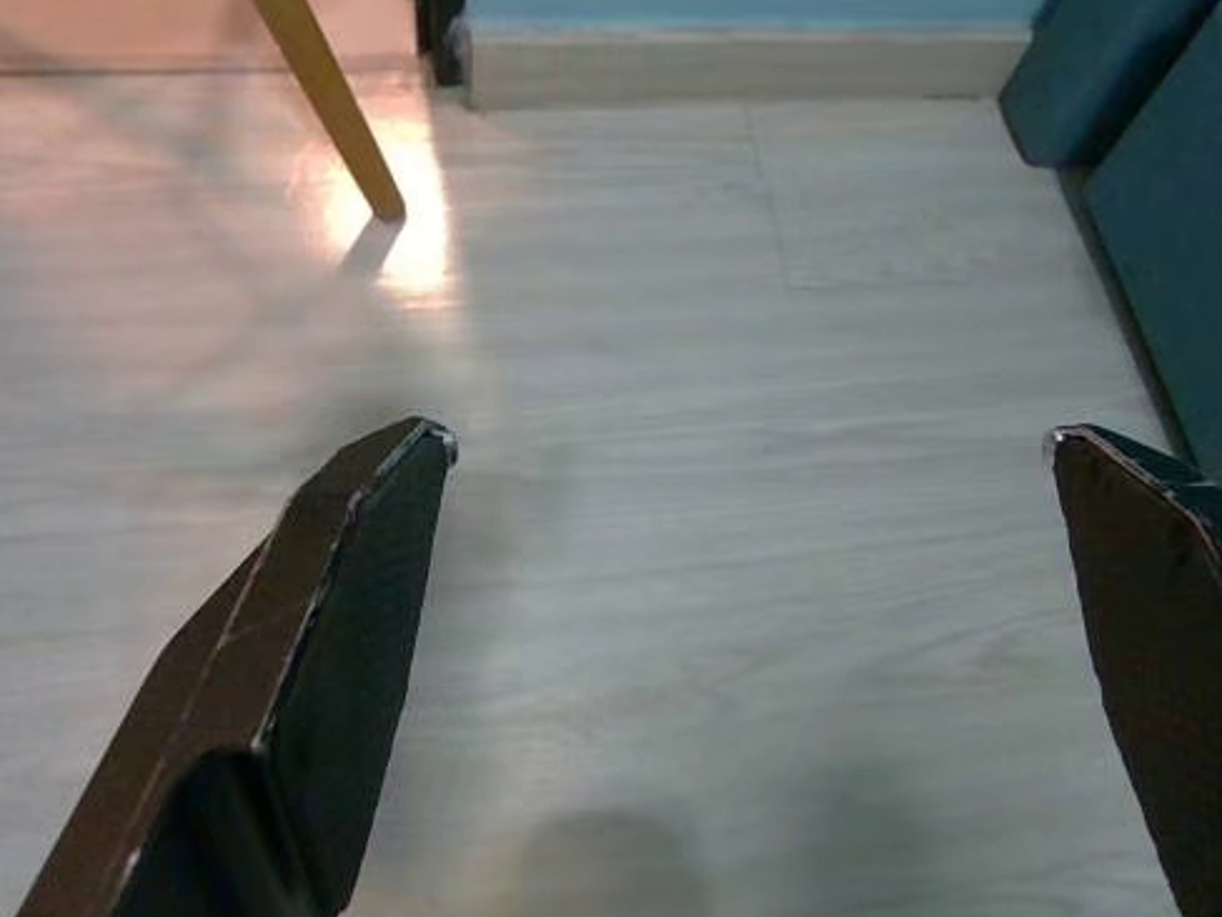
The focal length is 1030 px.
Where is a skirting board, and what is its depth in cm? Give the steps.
Position in the image: (517, 68)
Opposite edges: (469, 70), (1010, 70)
Size in pixels = 1010 - 469 = 541 px
True size ≈ 46.7 cm
Distance from the camera = focal length × true size / size in pixels = 1030 × 46.7 / 541 = 88.9 cm
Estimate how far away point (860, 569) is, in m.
0.66
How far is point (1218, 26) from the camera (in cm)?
67.2
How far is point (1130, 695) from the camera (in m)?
0.09
